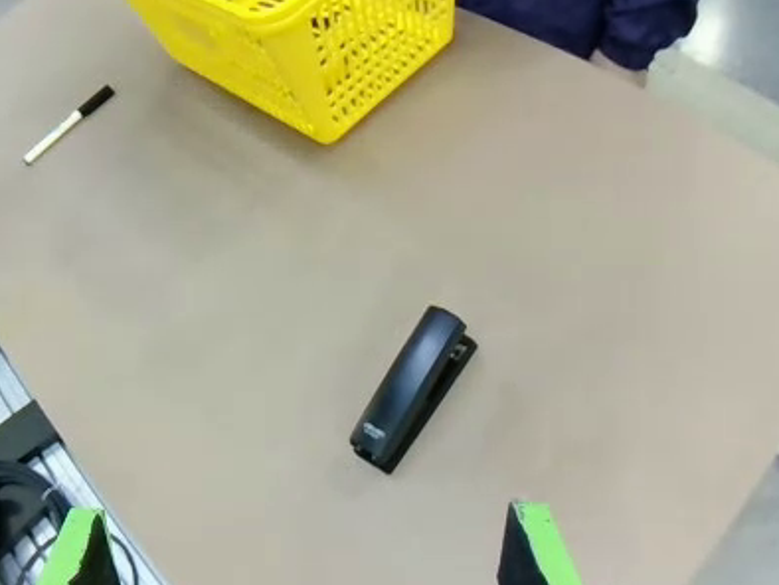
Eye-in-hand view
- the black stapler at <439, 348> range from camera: 48 cm.
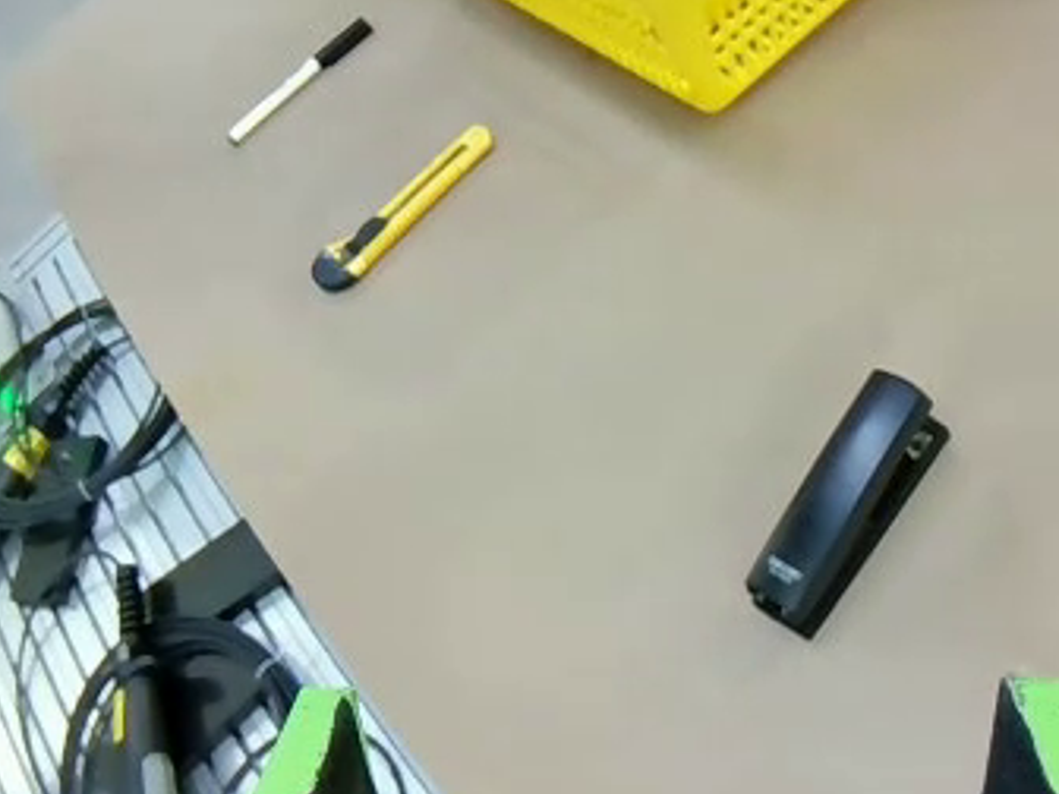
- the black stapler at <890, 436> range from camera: 48 cm.
